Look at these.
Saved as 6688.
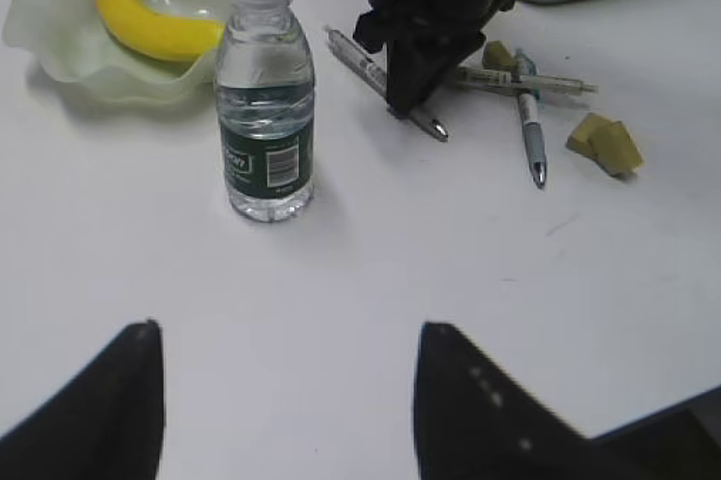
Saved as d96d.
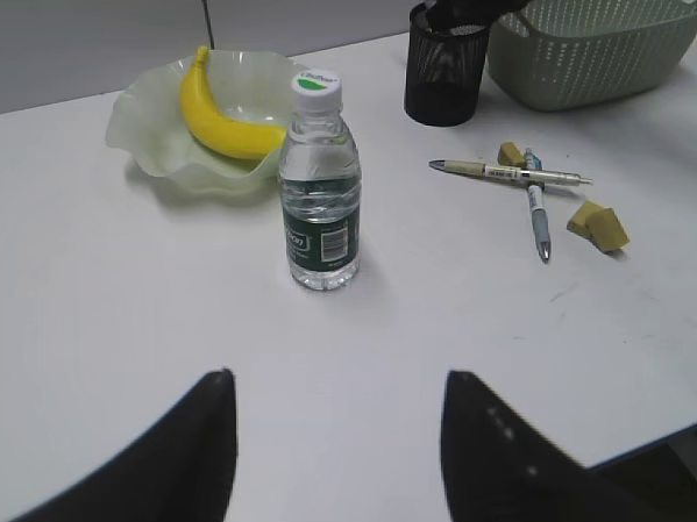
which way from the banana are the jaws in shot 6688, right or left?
Right.
